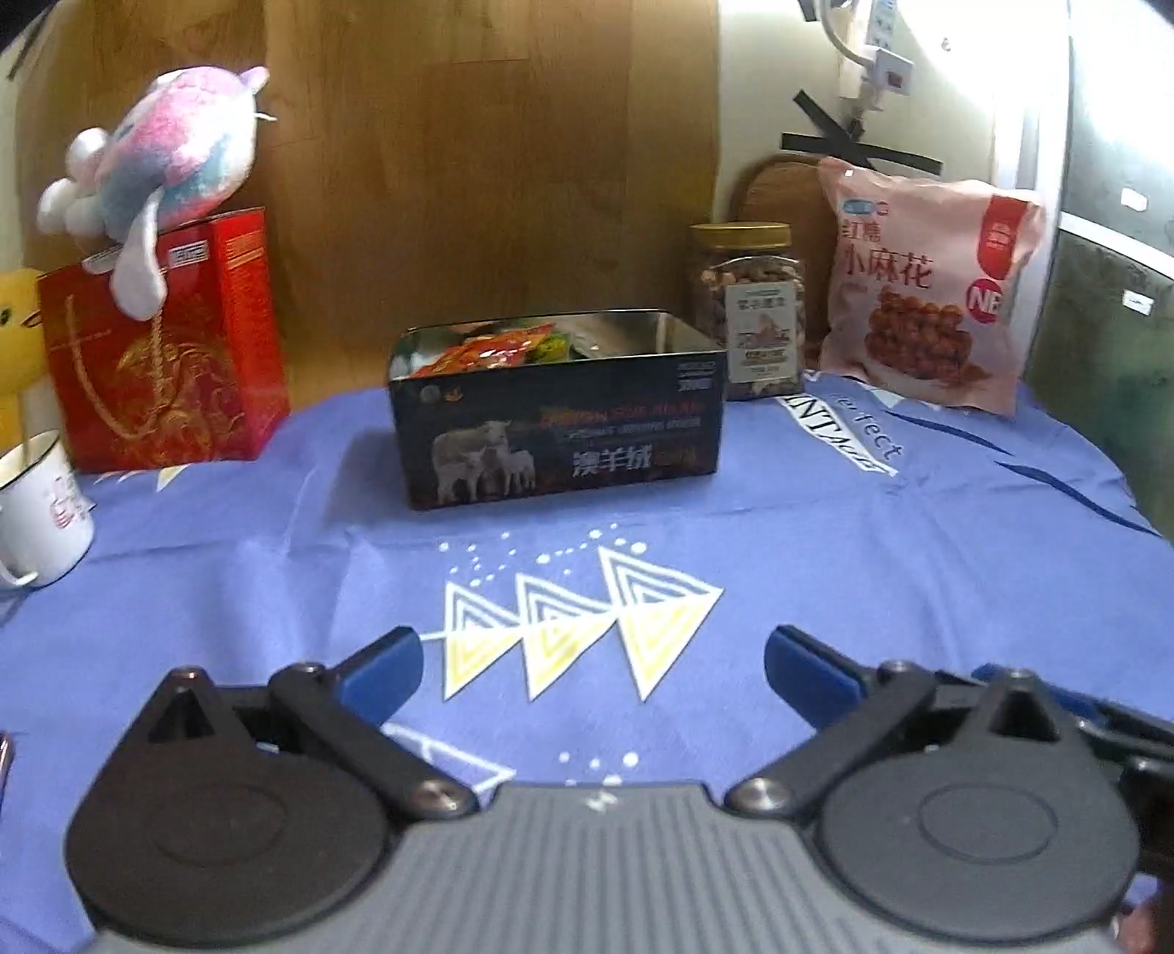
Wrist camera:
Question: Hit the pink snack bag @ [924, 293] from its left side, as seen in the image: would it move toward the picture's middle? Return JSON.
Answer: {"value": "no"}

Question: Suppose the image were accidentally flipped left-to-right. On which side of centre would the red gift box @ [161, 353] then be, left or right? Return JSON.
Answer: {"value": "right"}

